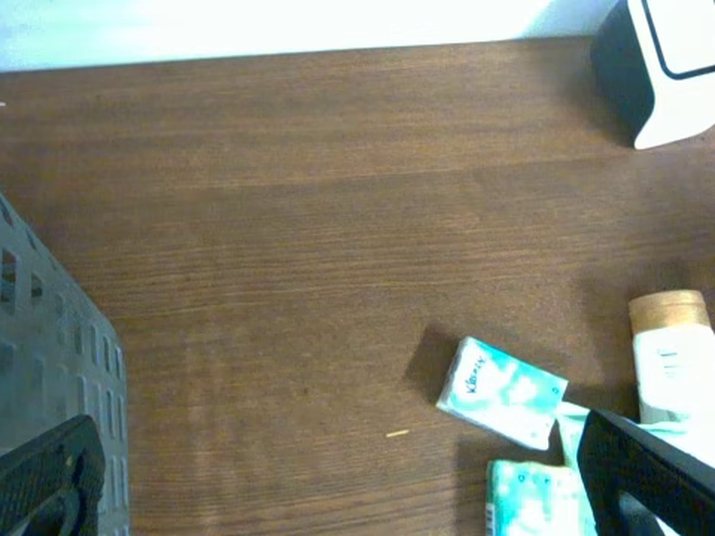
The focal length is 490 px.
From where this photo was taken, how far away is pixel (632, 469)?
78 mm
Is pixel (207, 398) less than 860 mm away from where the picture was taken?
Yes
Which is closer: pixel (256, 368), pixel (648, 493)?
Pixel (648, 493)
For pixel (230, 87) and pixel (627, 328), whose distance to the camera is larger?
Pixel (230, 87)
